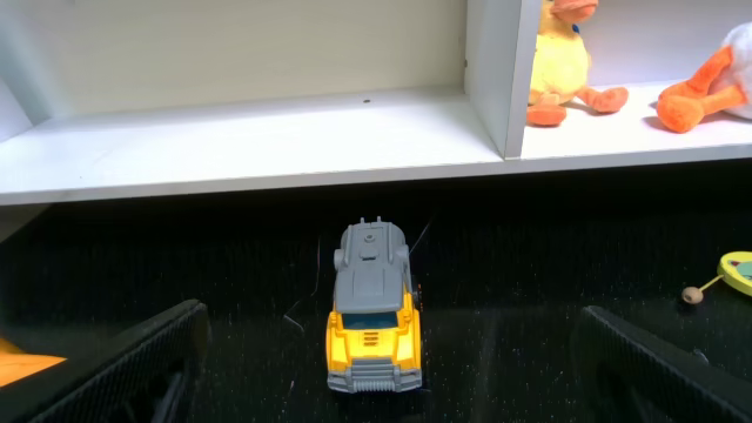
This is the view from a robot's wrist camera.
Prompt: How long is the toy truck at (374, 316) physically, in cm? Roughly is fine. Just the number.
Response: 11

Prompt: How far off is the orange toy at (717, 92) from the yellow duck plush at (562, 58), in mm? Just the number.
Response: 119

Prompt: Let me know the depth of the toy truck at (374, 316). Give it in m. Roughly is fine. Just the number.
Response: 0.22

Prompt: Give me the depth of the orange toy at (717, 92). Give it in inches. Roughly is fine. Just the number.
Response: 12

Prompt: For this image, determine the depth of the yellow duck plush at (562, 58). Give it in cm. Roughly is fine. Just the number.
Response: 33

